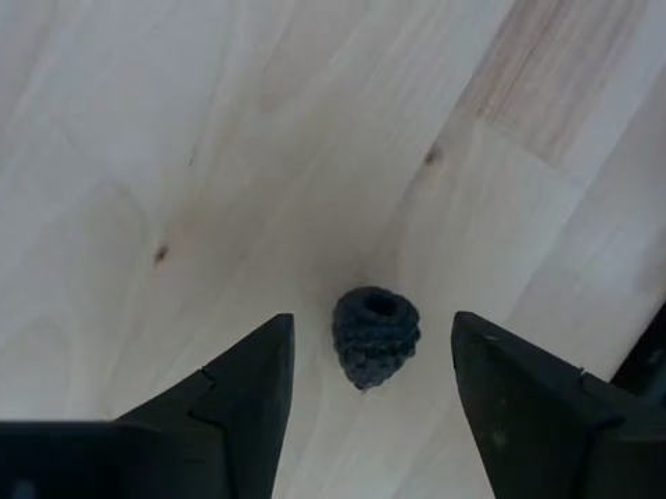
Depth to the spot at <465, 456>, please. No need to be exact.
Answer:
The depth is 6 inches.
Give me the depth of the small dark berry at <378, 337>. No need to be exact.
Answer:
Depth: 4 inches.
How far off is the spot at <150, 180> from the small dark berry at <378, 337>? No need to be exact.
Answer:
Best guess: 3 inches.
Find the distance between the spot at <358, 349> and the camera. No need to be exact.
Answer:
It's about 4 inches away.
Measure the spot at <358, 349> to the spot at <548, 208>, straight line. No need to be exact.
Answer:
Best guess: 3 inches.
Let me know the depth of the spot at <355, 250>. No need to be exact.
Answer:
I'd say 5 inches.
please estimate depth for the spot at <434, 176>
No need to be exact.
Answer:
5 inches.
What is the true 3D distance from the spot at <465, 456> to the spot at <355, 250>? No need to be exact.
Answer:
My estimate is 3 inches.
